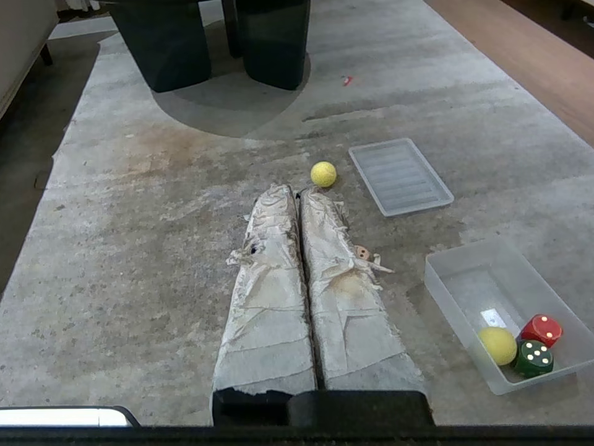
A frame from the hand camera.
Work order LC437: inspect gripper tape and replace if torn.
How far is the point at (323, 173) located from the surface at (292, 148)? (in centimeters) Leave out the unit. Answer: 19.9
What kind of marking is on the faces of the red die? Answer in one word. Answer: Dots
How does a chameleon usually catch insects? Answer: It shoots out its long, sticky tongue to grab them.
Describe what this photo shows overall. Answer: A gripper with two jaws wrapped in worn, pale tape points out over a stained grey floor covering. Ahead of it are a yellow ball and a flat translucent piece like a lid, with an open clear box holding a few small objects to the right. Some dark, tapered shapes stand at the top of the view.
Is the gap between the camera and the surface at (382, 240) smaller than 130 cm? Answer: Yes
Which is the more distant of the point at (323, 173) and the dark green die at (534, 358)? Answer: point at (323, 173)
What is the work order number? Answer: LC437
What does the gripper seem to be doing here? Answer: It seems to be collecting small objects and putting them in a container.
